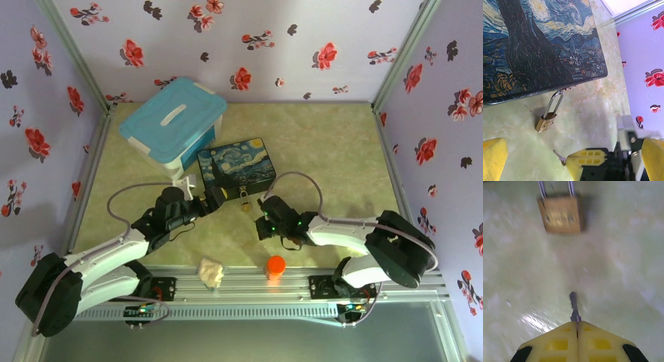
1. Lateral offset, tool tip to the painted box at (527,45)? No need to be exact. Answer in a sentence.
The left/right gap between the gripper fingers and the painted box at (527,45) measures 4 centimetres left.
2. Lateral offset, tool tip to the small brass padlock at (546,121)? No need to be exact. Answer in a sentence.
The left/right gap between the gripper fingers and the small brass padlock at (546,121) measures 4 centimetres left.
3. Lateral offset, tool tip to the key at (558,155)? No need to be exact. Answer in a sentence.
The left/right gap between the gripper fingers and the key at (558,155) measures 3 centimetres left.
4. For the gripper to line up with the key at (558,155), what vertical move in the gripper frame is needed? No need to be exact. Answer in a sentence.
In the tool frame, the up-or-down offset from the tool line to the key at (558,155) is 15 centimetres down.
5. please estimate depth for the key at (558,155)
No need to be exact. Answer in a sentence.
The depth of the key at (558,155) is 26 centimetres.
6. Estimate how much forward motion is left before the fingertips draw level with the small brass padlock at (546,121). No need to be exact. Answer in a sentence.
The remaining forward travel before the fingers are even with the small brass padlock at (546,121) is 10 centimetres.
